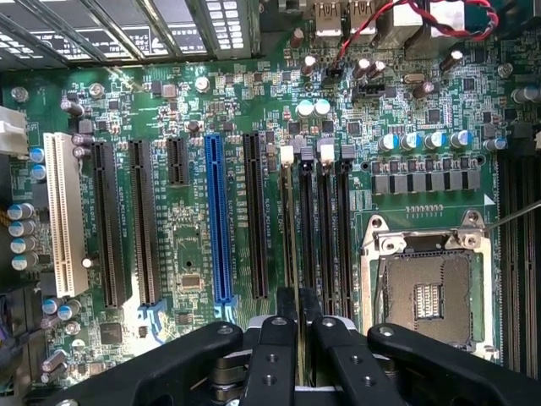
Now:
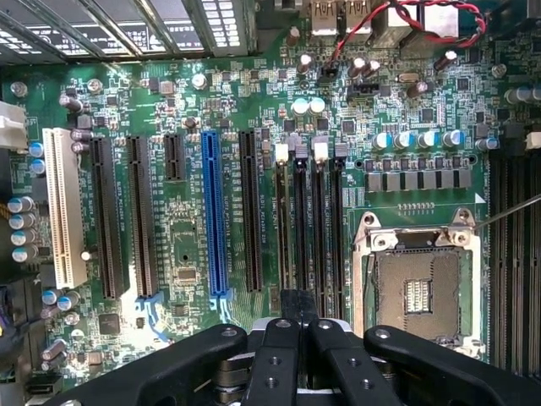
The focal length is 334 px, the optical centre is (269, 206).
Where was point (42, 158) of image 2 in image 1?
[43, 164]
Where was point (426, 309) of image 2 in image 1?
[437, 314]
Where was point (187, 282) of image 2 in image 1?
[190, 289]
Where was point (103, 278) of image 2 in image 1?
[105, 286]
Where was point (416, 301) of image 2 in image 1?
[426, 306]
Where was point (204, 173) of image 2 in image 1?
[207, 177]
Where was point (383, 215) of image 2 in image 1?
[391, 218]
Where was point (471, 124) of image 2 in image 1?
[478, 125]
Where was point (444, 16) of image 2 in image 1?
[450, 15]
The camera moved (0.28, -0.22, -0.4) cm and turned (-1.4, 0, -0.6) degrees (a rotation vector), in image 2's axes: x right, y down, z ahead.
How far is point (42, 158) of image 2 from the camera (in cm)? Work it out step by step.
In image 1: (43, 164)
Lens distortion: small
With the camera's turn undone = (43, 164) rotated by (1.4, 0, 0.6) degrees = (43, 153)
Disparity in y = 153 - 158 = -5 px, too small to triangulate
Depth by eye ≈ 18.2 cm
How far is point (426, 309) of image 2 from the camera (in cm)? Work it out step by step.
In image 1: (437, 314)
Lens distortion: small
With the camera's turn undone = (437, 314) rotated by (1.4, 0, 0.6) degrees = (435, 307)
Disparity in x = 435 - 426 = 9 px, too small to triangulate
Depth by eye ≈ 19.7 cm
